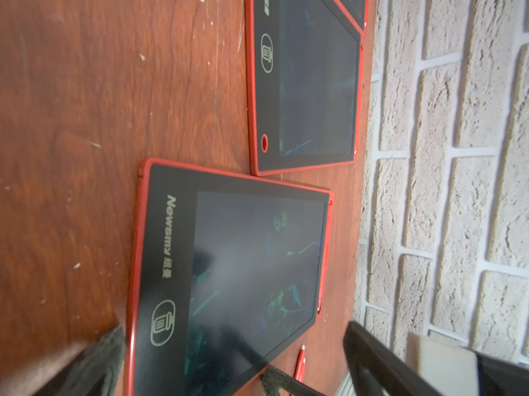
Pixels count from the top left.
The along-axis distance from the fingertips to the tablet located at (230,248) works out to two inches.
